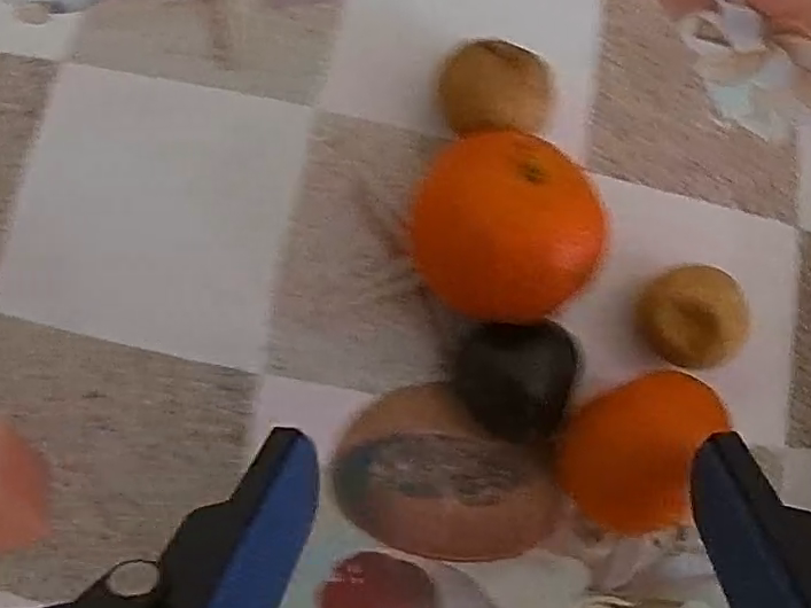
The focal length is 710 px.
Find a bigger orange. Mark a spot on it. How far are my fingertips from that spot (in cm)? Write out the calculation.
Where the fingertips would meet: pixel (497, 436), depth ≈ 13.1 cm
Bigger orange: pixel (508, 228), depth ≈ 13.0 cm
Ahead = object depth - fingertip depth = 13.0 - 13.1 = -0.1 cm
Right of the fingertips ≈ 0.2 cm
Down from the fingertips ≈ -3.9 cm
Straight-line distance = sqrt(ahead^2 + right^2 + down^2) = sqrt((-0.1)^2 + 0.2^2 + (-3.9)^2) = 3.9 cm
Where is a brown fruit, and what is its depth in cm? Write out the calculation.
Position in the image: (693, 312)
Edge pixels: (640, 331), (746, 302)
Span in pixels = sqrt((746 - 640)^2 + (331 - 302)^2) = 110 px
True span ≈ 2.5 cm
Depth = focal length * true span / span in pixels = 710 * 2.5 / 110 = 16.1 cm
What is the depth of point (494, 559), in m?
0.148
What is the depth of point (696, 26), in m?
0.192
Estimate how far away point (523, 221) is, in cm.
13.0
